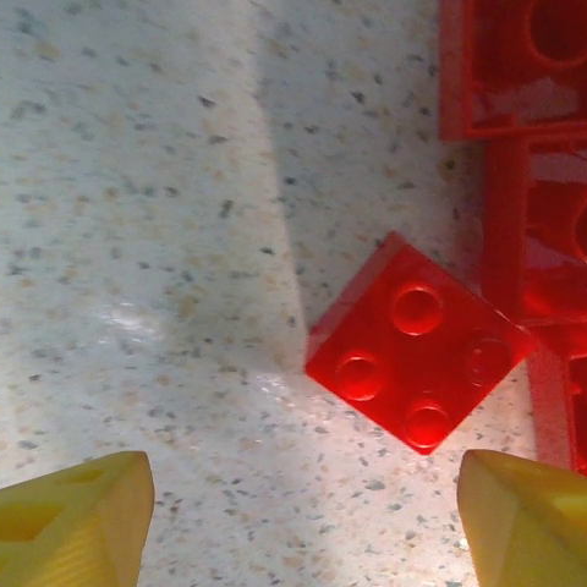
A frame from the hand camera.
> Estimate how far from the lens the small red four-stud brick is. Tell me briefly.
The small red four-stud brick sits about 3.4 inches away.
> gripper aperture needed for the small red four-stud brick? Tell me briefly.
roughly 1.2 inches
